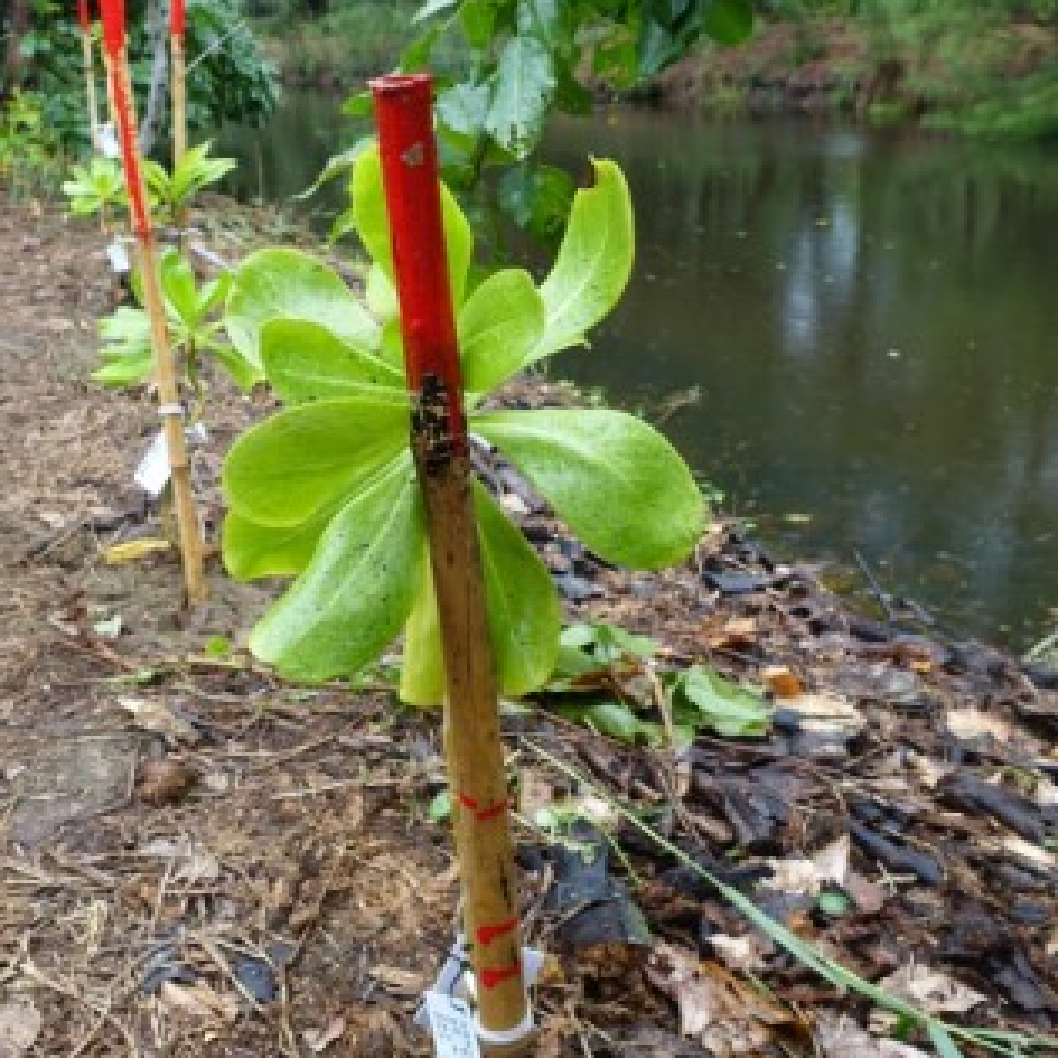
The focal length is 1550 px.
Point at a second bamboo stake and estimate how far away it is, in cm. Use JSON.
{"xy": [152, 277], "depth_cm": 167.9}
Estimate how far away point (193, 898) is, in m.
1.311
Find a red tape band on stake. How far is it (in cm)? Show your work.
Pixel: (418, 240)
Opposite edges: (398, 75), (455, 451)
Apparent size = sqrt((455 - 398)**2 + (451 - 75)**2) = 380 px
True size ~ 16.8 cm
Distance = focal length * true size / apparent size = 1550 * 16.8 / 380 = 68.5 cm
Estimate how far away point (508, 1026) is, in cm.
81.9
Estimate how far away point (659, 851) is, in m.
1.387
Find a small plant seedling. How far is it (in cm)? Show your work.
Pixel: (364, 461)
Opposite edges: (277, 670), (619, 172)
Apparent size = sqrt((619 - 277)**2 + (670 - 172)**2) = 604 px
True size ~ 30.3 cm
Distance = focal length * true size / apparent size = 1550 * 30.3 / 604 = 77.8 cm
